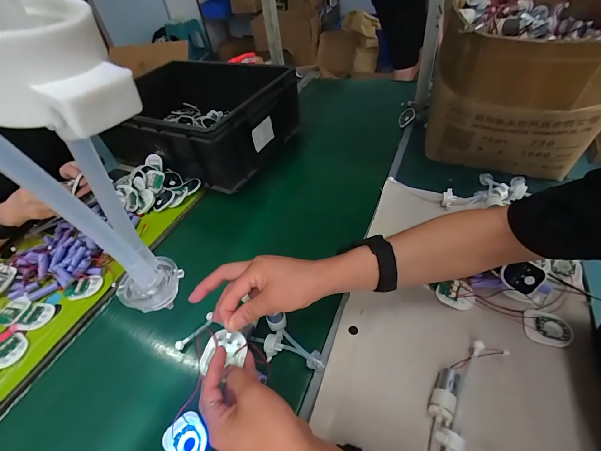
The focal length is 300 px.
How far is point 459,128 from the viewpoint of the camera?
23.65 inches

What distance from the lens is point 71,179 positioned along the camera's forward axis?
0.69 meters

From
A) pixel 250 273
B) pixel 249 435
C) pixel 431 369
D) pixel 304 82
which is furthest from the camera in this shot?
pixel 304 82

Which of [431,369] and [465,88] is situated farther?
[465,88]

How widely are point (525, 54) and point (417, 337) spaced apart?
0.43 metres

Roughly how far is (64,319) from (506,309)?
2.397ft

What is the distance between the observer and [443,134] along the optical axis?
2.076 ft

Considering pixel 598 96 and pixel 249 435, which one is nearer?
pixel 249 435

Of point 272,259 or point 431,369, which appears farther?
point 431,369

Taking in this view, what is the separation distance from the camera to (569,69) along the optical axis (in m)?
0.43

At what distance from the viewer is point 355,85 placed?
1066 mm

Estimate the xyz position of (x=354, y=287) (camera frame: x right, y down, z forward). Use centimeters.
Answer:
(6.8, 7.8, 37.8)

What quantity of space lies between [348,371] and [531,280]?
12.06 inches

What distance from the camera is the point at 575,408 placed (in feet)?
1.25

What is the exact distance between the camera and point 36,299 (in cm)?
57.0

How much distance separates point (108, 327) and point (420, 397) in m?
0.52

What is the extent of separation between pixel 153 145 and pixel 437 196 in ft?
2.25

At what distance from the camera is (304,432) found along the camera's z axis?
0.952 feet

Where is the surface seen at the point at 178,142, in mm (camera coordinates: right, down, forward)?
(-298, -203, 739)

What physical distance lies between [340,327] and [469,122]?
449 millimetres

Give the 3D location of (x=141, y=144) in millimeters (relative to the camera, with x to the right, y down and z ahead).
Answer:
(-402, -205, 763)

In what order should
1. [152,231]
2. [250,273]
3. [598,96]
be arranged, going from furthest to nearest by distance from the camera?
[152,231] > [598,96] > [250,273]

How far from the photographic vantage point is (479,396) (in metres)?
0.39
